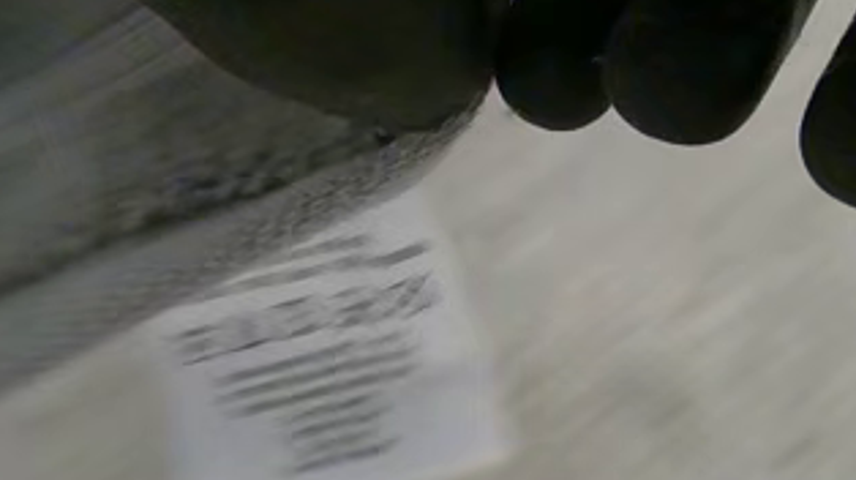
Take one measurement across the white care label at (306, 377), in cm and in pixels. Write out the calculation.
True size: about 14.9 cm
Edge pixels: (172, 422), (472, 322)
Size in pixels = sqrt((472 - 172)^2 + (422 - 322)^2) = 316 px
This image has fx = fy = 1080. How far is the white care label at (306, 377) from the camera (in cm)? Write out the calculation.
Distance from the camera = focal length * true size / size in pixels = 1080 * 14.9 / 316 = 50.9 cm
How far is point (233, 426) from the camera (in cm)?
50.5
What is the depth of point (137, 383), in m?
0.506
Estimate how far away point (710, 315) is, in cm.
54.5
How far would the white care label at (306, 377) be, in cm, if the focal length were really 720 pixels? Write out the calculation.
Distance from the camera = focal length * true size / size in pixels = 720 * 14.9 / 316 = 33.9 cm
